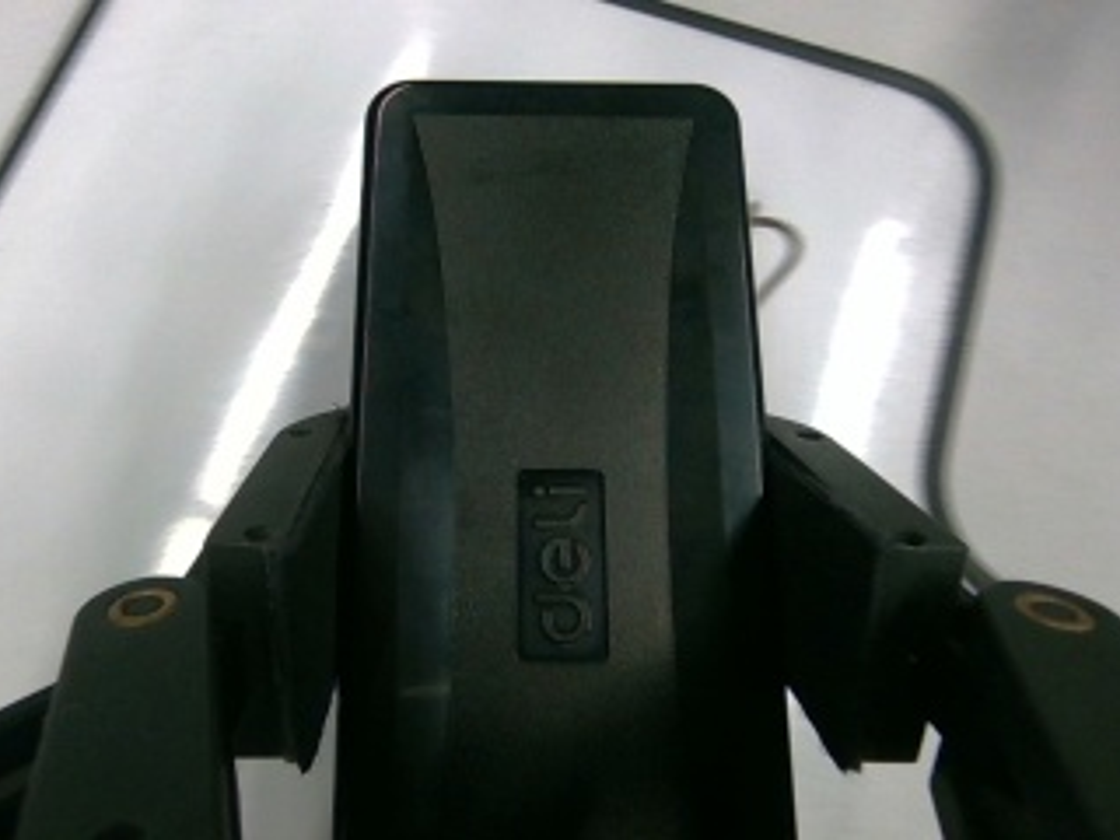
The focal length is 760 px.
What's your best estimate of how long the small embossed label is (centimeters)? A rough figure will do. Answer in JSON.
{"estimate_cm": 2}

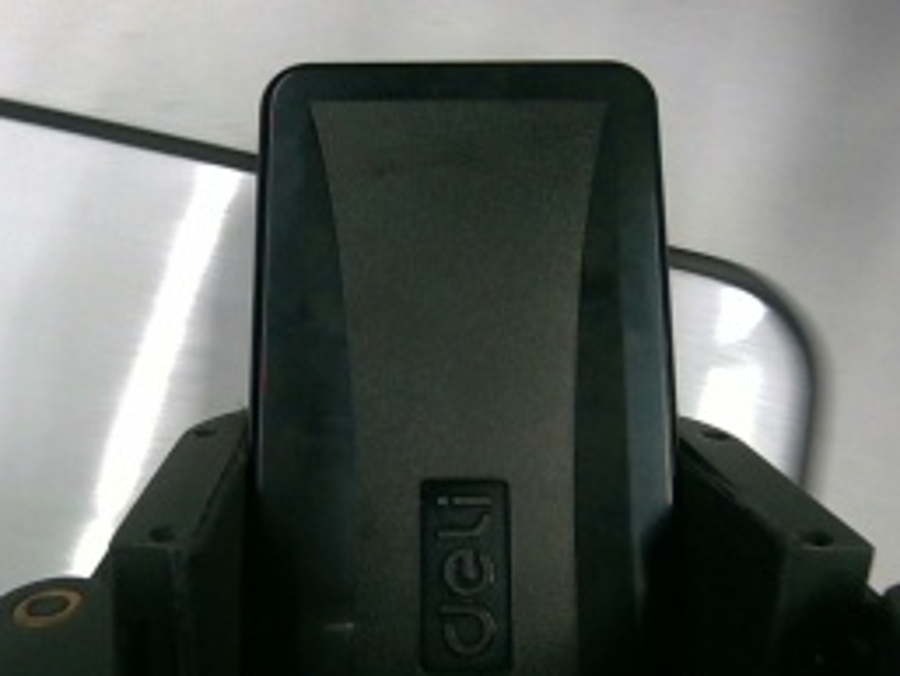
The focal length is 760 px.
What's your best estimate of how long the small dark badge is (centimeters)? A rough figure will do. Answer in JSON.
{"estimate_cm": 2}

